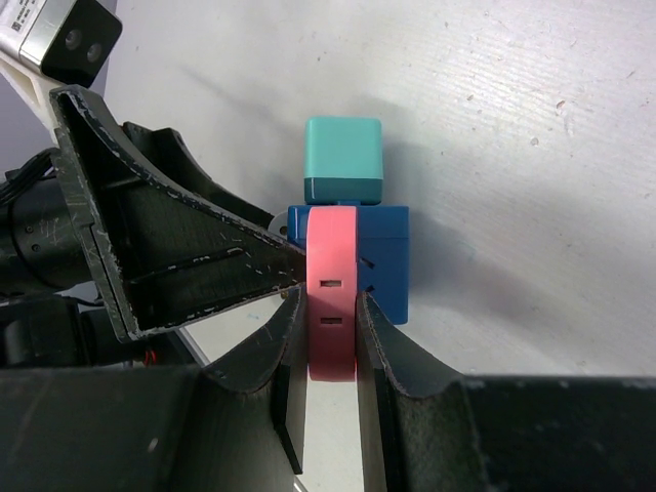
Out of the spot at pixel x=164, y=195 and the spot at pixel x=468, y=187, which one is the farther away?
Probably the spot at pixel x=468, y=187.
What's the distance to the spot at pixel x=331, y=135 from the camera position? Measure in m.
About 0.204 meters from the camera.
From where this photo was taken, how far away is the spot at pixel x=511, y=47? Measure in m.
It's roughly 0.194 meters from the lens.
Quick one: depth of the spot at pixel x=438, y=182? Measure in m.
About 0.224 meters from the camera.
